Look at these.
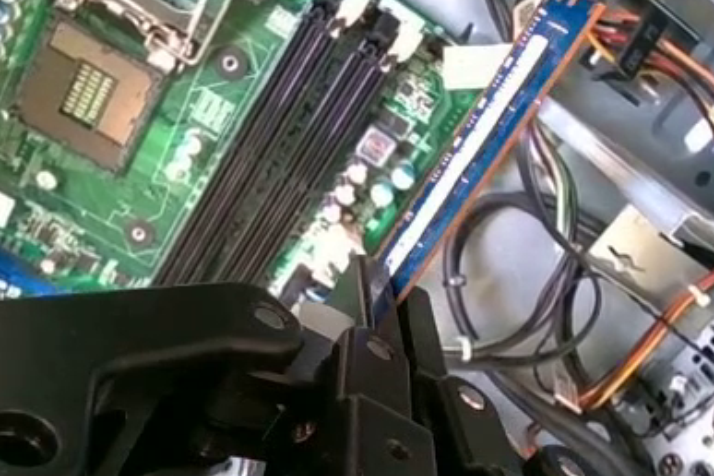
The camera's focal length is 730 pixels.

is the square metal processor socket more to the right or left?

Left

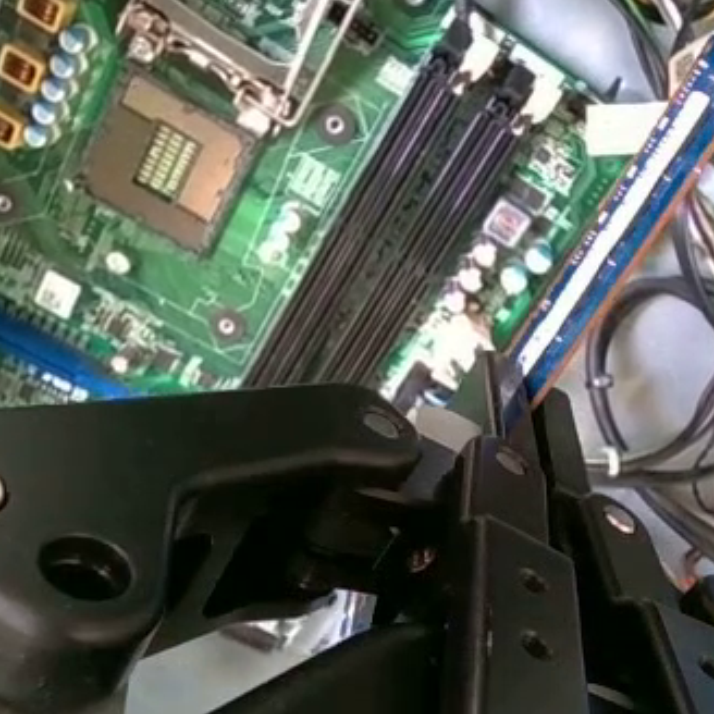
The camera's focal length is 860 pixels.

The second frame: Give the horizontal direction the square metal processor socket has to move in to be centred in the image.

Right

